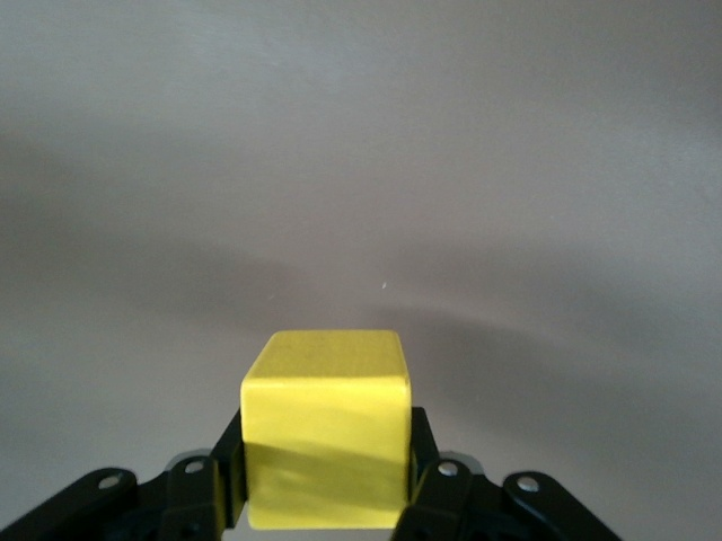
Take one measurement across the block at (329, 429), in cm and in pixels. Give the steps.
True size ≈ 5.0 cm
Opposite edges: (241, 429), (410, 429)
Size in the image = 410 − 241 = 169 px
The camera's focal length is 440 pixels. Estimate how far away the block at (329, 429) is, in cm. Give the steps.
Depth = focal length × true size ÷ size in the image = 440 × 5.0 ÷ 169 = 13.0 cm
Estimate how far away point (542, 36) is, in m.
0.24
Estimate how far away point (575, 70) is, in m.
0.25
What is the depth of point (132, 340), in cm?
33.0
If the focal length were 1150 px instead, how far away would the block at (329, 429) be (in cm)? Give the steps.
Depth = focal length × true size ÷ size in the image = 1150 × 5.0 ÷ 169 = 34.0 cm
